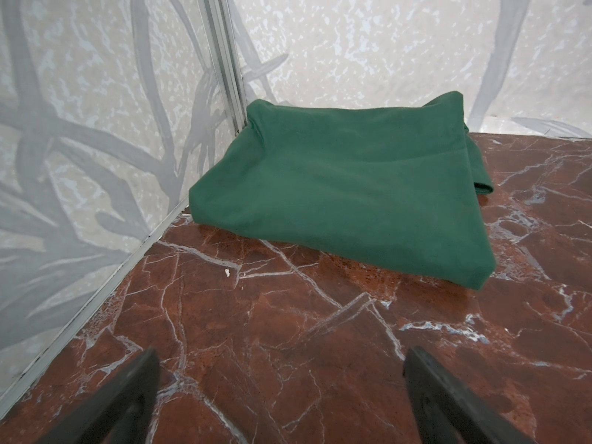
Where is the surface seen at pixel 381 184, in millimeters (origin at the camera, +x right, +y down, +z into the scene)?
(83, -34, 251)

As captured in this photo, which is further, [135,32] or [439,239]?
[135,32]

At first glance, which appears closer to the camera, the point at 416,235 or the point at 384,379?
the point at 384,379

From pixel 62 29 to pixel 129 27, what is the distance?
0.075 m

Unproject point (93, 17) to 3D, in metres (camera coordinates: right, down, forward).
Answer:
(-0.207, -0.195, 0.242)

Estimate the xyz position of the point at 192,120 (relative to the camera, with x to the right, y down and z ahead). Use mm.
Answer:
(-166, -153, 391)

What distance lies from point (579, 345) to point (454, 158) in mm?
166

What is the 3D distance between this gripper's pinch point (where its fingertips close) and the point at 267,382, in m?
0.090

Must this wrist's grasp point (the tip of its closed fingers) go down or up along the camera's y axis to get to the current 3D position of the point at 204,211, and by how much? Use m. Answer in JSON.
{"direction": "up", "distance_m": 0.060}

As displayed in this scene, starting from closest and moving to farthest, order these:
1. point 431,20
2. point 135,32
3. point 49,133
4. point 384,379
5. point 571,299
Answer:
1. point 384,379
2. point 571,299
3. point 49,133
4. point 135,32
5. point 431,20

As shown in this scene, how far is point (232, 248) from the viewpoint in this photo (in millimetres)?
253

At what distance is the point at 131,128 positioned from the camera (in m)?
0.297

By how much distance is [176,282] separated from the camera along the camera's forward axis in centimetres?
22.8

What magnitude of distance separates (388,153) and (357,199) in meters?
0.096

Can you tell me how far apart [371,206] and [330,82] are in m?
0.273

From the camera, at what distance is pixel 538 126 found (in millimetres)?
366

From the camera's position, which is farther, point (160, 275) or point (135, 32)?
point (135, 32)

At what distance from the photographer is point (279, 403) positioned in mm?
159

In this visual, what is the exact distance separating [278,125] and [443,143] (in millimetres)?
201

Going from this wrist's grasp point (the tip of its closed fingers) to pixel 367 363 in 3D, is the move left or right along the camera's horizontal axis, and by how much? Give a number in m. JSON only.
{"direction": "right", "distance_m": 0.054}

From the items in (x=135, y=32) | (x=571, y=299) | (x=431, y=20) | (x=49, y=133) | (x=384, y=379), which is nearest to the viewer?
(x=384, y=379)

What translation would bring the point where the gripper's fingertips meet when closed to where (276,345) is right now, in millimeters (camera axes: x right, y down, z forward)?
(-9, 34, 89)

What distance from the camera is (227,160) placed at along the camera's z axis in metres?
0.288

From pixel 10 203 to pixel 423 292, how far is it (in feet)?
1.172

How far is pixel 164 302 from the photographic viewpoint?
8.41 inches

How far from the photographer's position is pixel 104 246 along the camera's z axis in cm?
28.7

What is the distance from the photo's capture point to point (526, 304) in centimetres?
19.2
